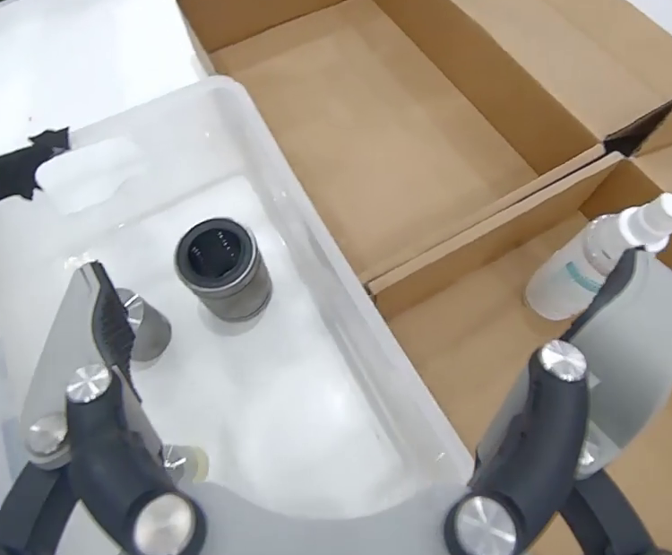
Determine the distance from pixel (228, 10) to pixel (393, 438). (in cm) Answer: 40.2 cm
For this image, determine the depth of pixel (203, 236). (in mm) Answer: 276 mm
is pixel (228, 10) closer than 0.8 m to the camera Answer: yes
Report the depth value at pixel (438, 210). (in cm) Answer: 34.9 cm
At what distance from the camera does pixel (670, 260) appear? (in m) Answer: 0.293 m
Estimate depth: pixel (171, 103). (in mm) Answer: 277 mm
